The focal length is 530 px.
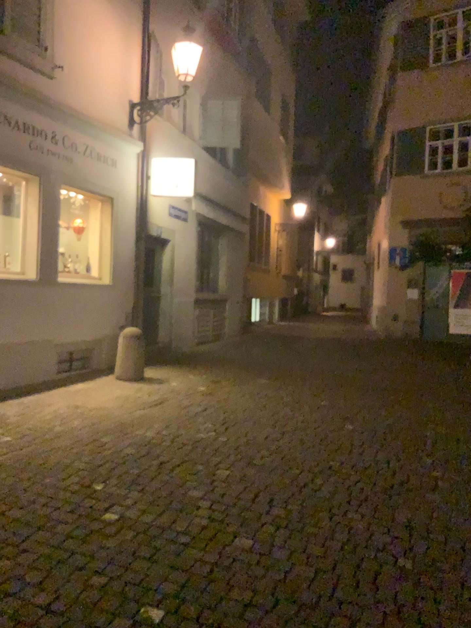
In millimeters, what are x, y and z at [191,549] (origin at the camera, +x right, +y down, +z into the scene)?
(-234, 1311, 2852)

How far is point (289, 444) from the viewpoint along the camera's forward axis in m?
4.72

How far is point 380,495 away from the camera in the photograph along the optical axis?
3736 millimetres

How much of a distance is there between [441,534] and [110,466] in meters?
2.30

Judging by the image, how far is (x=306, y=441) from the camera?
4.82 metres

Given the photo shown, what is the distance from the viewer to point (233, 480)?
382 centimetres

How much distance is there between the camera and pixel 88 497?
11.1ft

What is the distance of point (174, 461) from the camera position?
4.10 metres

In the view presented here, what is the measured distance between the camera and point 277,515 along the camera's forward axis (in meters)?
3.32

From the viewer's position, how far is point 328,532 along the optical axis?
10.3 ft

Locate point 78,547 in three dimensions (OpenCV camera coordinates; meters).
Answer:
(-0.83, 1.27, 2.80)

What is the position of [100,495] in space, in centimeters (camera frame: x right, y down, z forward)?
(-87, 122, 341)

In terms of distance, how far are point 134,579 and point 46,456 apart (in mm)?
1737

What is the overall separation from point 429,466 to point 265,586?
2355mm

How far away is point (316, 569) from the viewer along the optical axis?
2.75 meters
